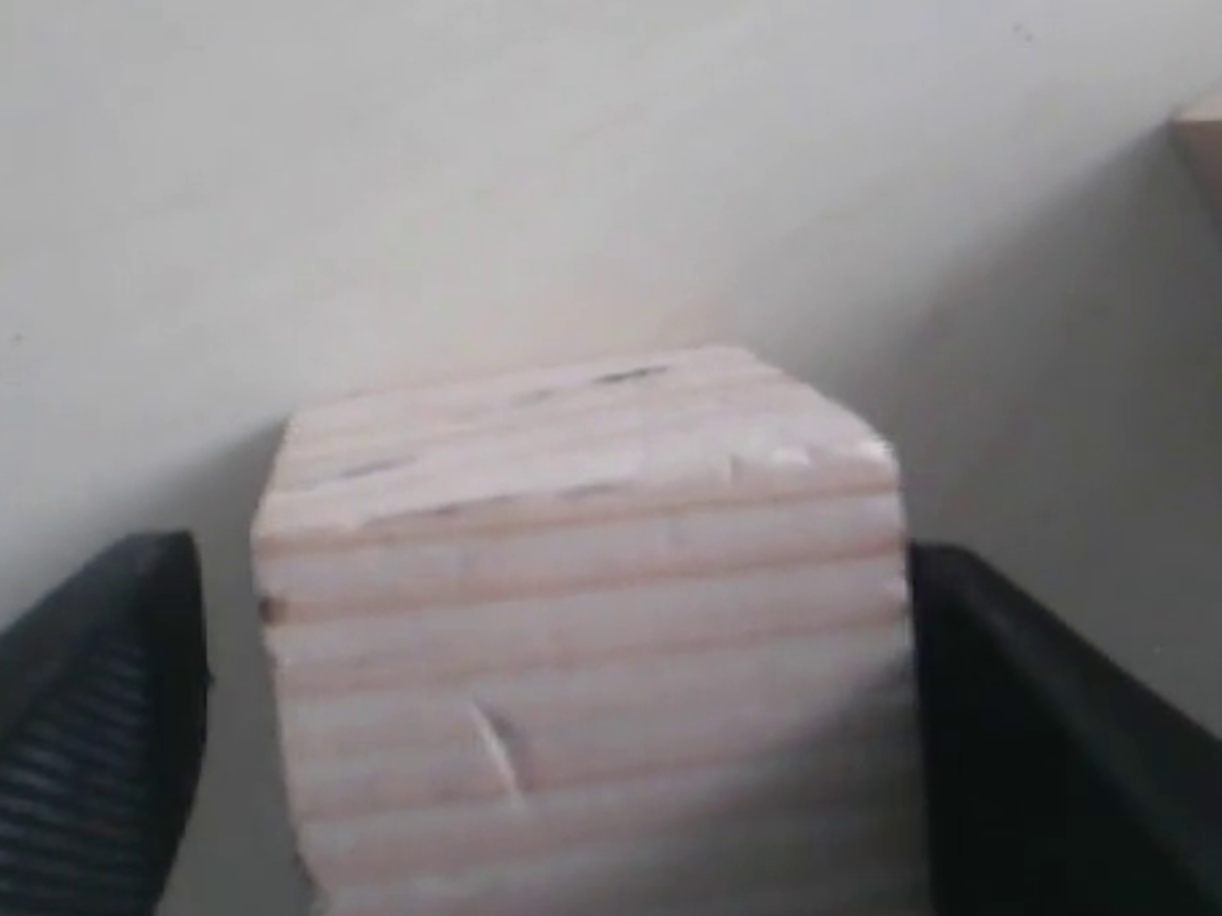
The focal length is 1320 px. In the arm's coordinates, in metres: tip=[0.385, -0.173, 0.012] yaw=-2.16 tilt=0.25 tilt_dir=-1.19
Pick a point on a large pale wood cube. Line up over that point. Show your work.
Large pale wood cube: at (589, 605)
Going straight down, the gripper lands at: (563, 636)
Gap right in the picture ≈ 0.000 m
Gap up in the picture ≈ 0.009 m
Picture right, in the arm's axes = (cos(yaw), sin(yaw)) = (cos(-2.16), sin(-2.16)) = (-0.556, -0.831)
Picture up, in the arm's axes = (-sin(yaw), cos(yaw)) = (0.831, -0.556)
Move = gap right × picture right + gap up × picture up = 0.000 × (-0.556, -0.831) + 0.009 × (0.831, -0.556) = (0.007, -0.005) m
Target = tip + move = (0.385, -0.173) + (0.007, -0.005) = (0.392, -0.178) m
Length of the move = √(0.007² + (-0.005)²) = 0.009 m
Lined up before the move (within 0.02 m)? 0.009 < 0.02, so yes
